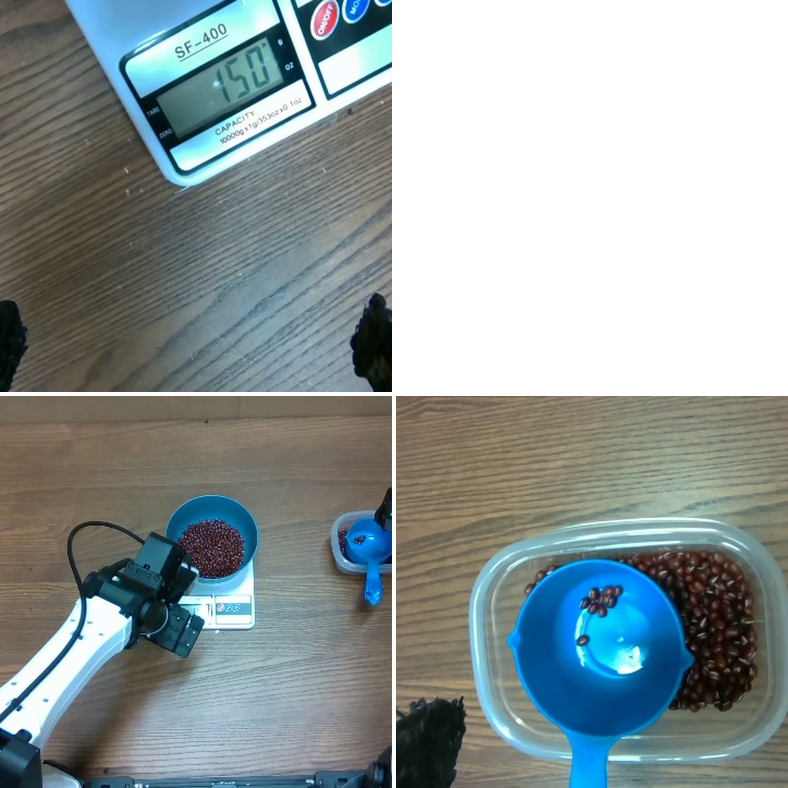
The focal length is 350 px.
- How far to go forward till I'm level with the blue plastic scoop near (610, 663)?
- 11.0 cm
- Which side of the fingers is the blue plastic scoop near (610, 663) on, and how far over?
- left by 1.9 cm
